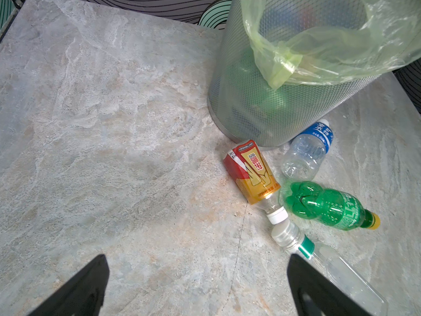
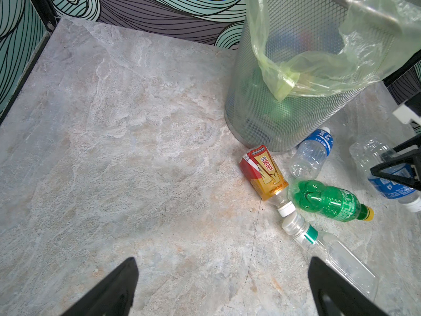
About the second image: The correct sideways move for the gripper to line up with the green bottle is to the right.
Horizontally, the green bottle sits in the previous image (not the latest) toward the right.
